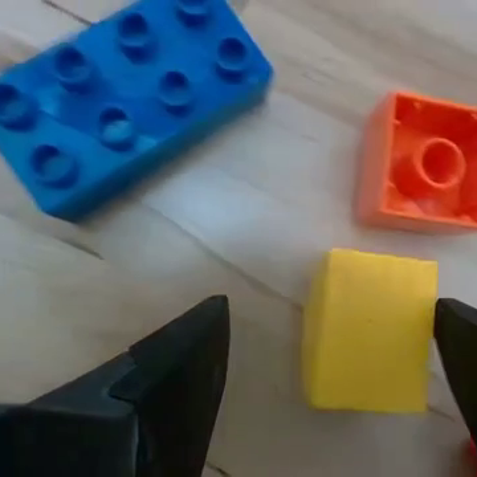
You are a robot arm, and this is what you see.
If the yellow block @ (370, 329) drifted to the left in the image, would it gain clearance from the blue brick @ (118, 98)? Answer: No
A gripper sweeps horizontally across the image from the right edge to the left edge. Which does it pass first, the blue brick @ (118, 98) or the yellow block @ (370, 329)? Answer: The yellow block
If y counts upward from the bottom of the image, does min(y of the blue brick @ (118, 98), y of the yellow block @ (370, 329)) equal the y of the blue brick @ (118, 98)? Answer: No
